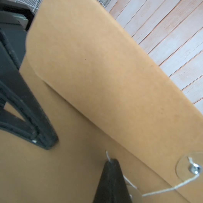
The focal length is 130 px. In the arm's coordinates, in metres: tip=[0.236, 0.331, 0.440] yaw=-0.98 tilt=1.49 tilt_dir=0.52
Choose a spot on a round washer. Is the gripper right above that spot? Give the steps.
Round washer: pixel (195, 168)
Spot straight below the gripper: (113, 168)
Gap right in the picture: about 0.037 m
Gap up in the picture: about -0.004 m
Picture right, in the arm's axes = (cos(yaw), sin(yaw)) = (cos(-0.98), sin(-0.98)) = (0.557, -0.830)
Picture up, in the arm's axes = (-sin(yaw), cos(yaw)) = (0.830, 0.557)
Move = gap right * picture right + gap up * picture up = 0.037 * (0.557, -0.830) + (-0.004) * (0.830, 0.557) = (0.017, -0.033) m
Goal = tip + move = (0.236, 0.331) + (0.017, -0.033) = (0.253, 0.298) m
Distance to move = sqrt(0.017^2 + (-0.033)^2) = 0.037 m
Lined up (within 0.02 m)? 0.037 >= 0.02, so no
